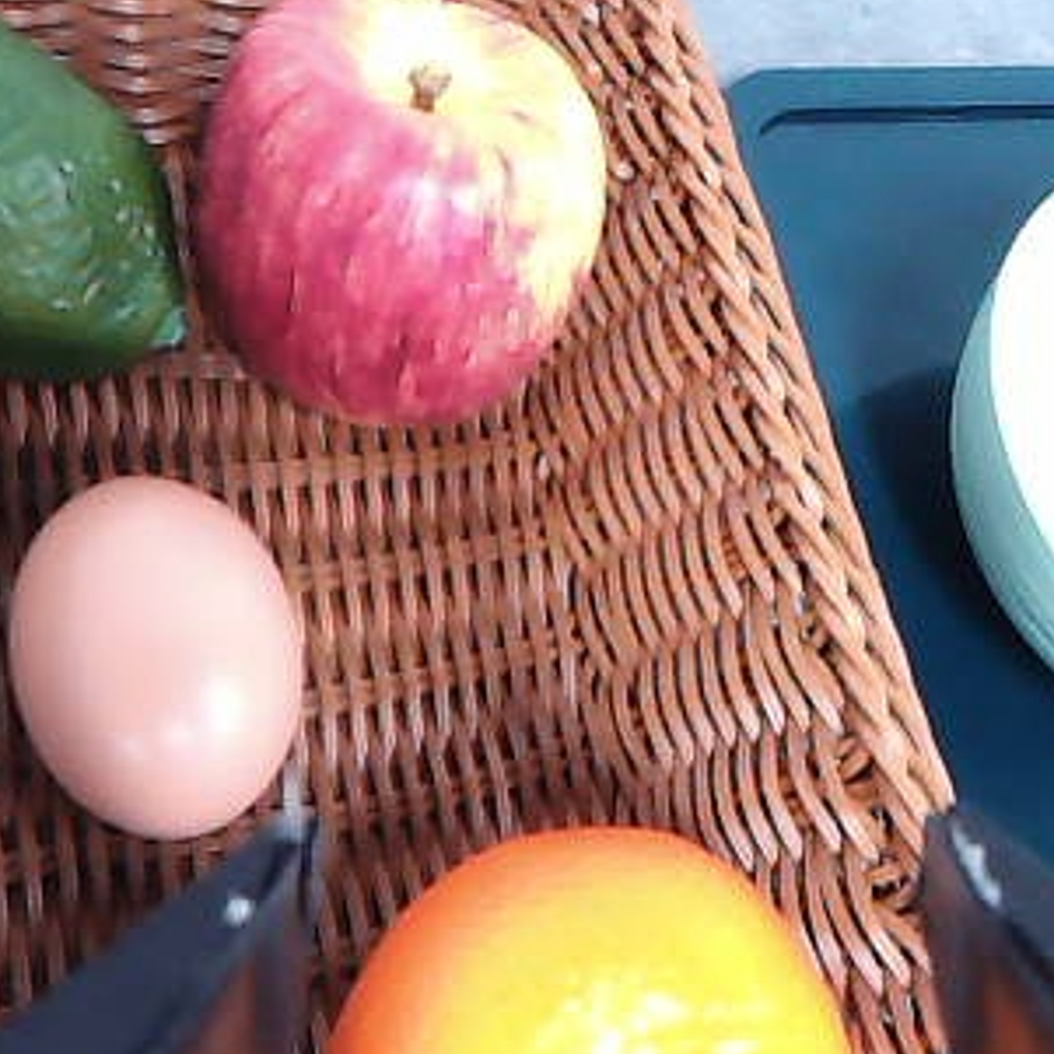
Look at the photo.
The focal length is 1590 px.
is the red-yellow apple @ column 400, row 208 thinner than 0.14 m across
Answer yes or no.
Yes
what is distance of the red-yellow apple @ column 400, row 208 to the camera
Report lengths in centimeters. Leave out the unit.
25.5
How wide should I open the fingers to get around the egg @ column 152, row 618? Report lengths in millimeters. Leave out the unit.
44
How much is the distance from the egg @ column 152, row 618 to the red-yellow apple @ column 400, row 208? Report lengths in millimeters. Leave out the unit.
75
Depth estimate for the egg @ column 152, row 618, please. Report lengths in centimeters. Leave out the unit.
24.4
